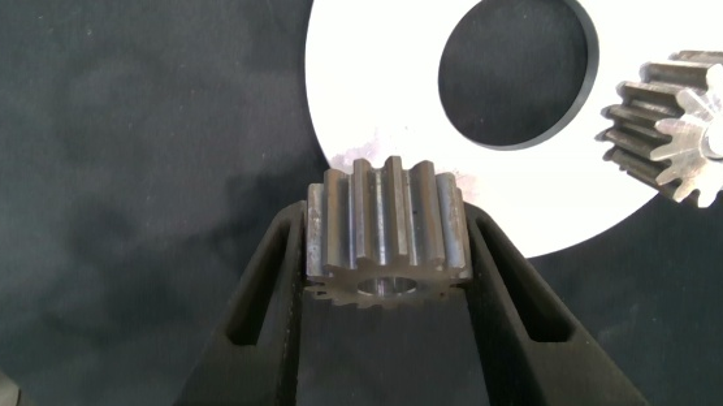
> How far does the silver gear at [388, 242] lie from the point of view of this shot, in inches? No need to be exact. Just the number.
4
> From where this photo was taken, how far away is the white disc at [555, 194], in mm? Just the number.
153
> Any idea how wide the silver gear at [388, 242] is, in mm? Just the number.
38
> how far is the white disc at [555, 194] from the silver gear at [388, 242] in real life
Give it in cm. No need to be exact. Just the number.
9
